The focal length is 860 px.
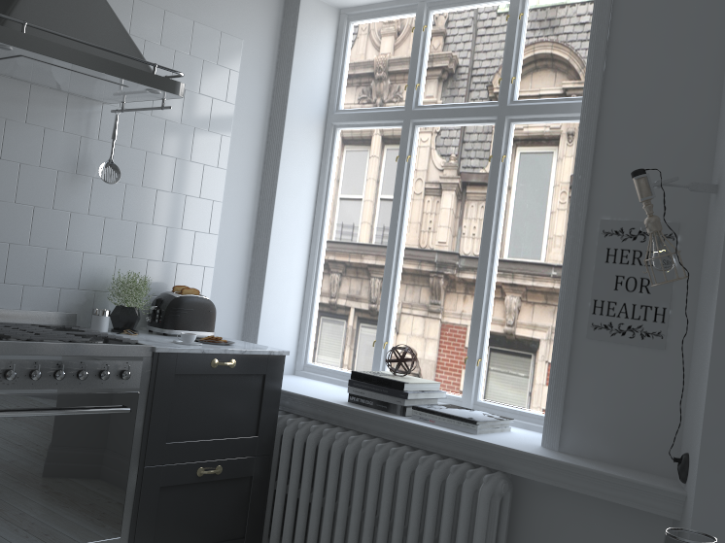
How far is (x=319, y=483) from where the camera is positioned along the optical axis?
12.4 ft

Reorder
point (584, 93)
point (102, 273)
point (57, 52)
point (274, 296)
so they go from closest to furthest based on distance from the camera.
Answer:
point (57, 52), point (584, 93), point (102, 273), point (274, 296)

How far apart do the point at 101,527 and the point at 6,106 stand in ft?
5.64

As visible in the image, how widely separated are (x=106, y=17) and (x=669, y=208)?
2.27 metres

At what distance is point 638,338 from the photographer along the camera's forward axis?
313 cm

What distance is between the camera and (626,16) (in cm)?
327

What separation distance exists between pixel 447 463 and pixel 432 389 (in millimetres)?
503

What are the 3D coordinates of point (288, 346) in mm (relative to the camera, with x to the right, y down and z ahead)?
(-402, 405, 4684)

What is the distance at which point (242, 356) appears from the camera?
148 inches

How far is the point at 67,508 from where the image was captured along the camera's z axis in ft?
10.5

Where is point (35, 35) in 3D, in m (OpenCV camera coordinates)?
(-1.16, -0.84, 3.10)

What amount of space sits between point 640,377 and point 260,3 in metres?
2.70

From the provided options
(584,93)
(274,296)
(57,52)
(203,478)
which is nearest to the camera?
(57,52)

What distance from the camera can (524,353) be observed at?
12.6 feet

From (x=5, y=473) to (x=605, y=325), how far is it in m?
2.21

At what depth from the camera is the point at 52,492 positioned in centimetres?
316

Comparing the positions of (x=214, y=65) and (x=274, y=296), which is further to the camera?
(x=274, y=296)

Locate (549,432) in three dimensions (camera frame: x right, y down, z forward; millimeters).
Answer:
(726, 626, 3332)

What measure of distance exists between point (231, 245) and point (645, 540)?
2.45m

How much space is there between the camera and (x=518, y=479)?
3.40 metres

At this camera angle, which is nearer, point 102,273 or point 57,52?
point 57,52

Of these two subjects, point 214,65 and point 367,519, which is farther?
point 214,65

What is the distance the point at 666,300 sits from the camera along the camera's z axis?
3068 millimetres
